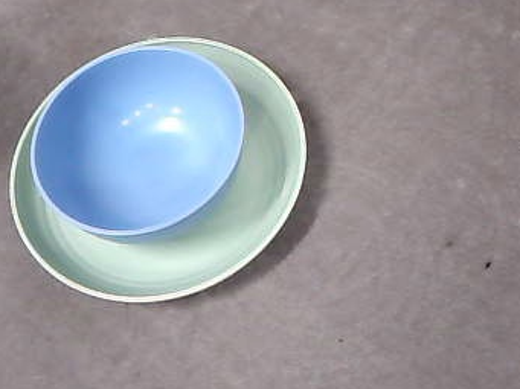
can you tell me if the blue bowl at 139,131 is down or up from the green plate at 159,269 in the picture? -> Up.
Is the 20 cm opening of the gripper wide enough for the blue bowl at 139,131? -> Yes.
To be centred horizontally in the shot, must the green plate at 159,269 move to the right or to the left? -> Right.
